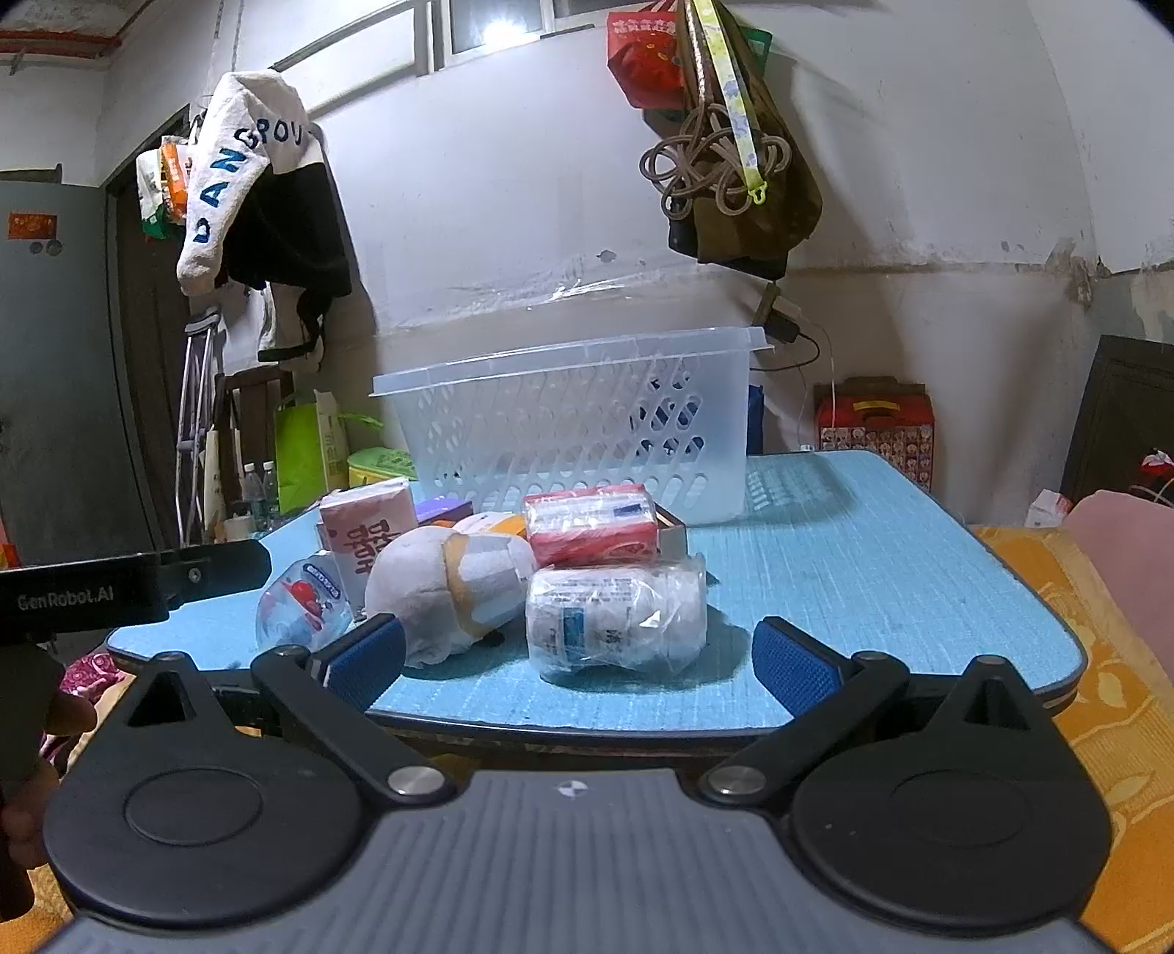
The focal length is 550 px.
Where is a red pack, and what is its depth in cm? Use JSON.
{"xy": [590, 525], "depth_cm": 22.6}
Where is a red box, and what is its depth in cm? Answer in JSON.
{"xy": [872, 431], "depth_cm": 101.1}
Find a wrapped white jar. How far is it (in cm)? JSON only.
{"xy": [617, 624], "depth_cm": 20.2}
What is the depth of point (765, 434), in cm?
112.1
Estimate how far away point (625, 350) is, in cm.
32.0
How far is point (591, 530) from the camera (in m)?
0.225
